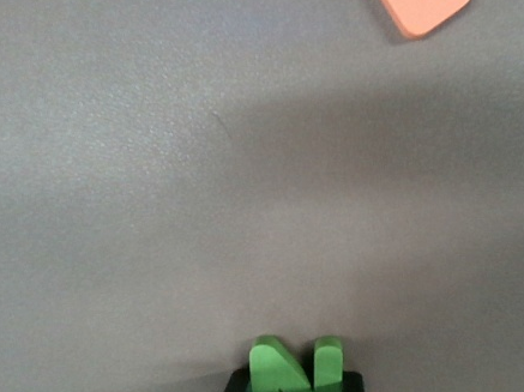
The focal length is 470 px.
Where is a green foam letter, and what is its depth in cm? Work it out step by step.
Location: (277, 373)
Opposite edges: (251, 383), (340, 385)
Span in pixels = sqrt((340 - 251)**2 + (385 - 383)**2) = 89 px
Real span ~ 2.8 cm
Distance = focal length * real span / span in pixels = 470 * 2.8 / 89 = 14.8 cm
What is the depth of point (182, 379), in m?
0.16
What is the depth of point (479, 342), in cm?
15.4
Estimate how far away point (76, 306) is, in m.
0.15
